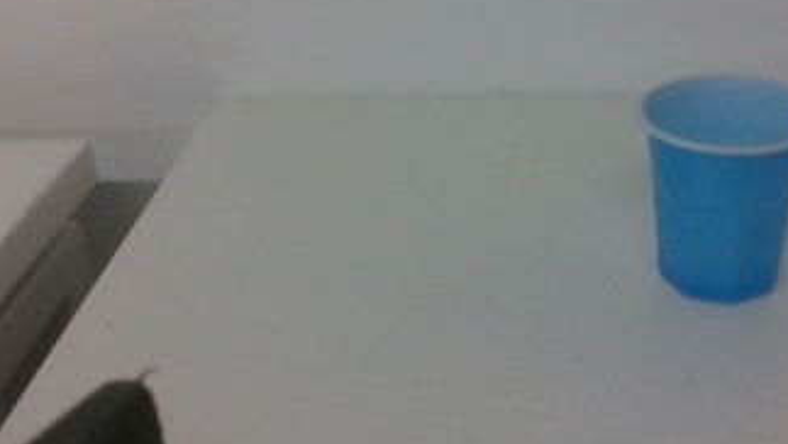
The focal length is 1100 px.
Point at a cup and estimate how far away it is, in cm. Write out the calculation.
Location: (735, 128)
Endpoints: (734, 76), (734, 301)
Span in pixels = 301 - 76 = 225 px
Real span: about 9.3 cm
Distance from the camera = focal length * real span / span in pixels = 1100 * 9.3 / 225 = 45.5 cm
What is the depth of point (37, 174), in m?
0.573
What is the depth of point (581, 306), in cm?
45.0
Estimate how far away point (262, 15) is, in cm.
62.8
